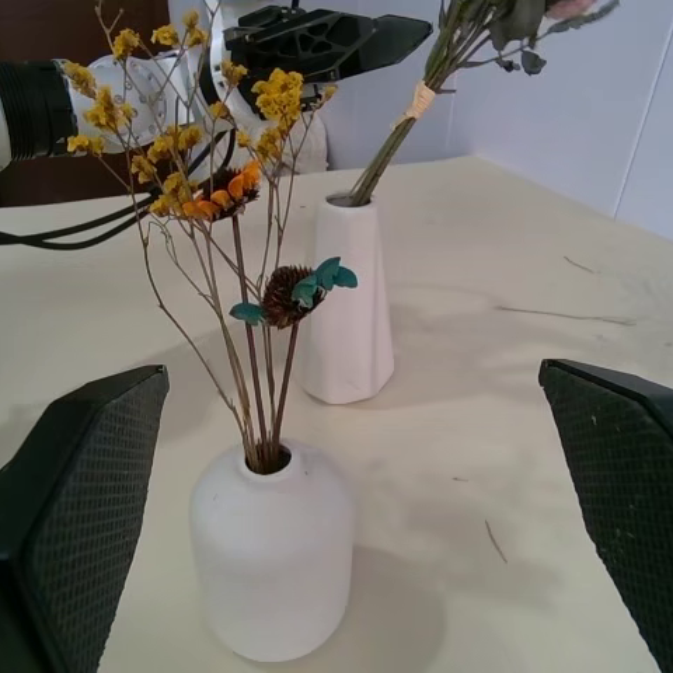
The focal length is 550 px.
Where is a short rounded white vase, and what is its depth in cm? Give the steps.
Position in the image: (271, 536)
Endpoints: (195, 561), (352, 543)
Size in pixels = √((352 - 195)² + (561 - 543)²) = 158 px
Physical size ≈ 6.6 cm
Depth = focal length · physical size / size in pixels = 550 · 6.6 / 158 = 23.0 cm
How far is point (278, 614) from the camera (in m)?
0.225
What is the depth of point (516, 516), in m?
0.333
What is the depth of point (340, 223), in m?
0.337
